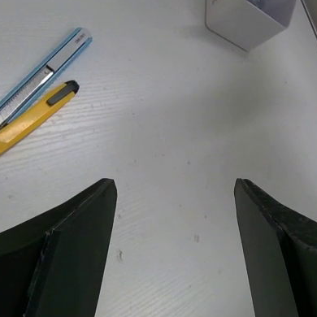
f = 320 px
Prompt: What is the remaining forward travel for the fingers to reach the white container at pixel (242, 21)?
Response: 32 cm

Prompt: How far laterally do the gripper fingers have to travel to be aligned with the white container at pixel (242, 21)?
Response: right 8 cm

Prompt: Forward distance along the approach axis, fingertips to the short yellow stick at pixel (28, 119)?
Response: 10 cm

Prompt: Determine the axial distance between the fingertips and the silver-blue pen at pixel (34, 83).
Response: 14 cm

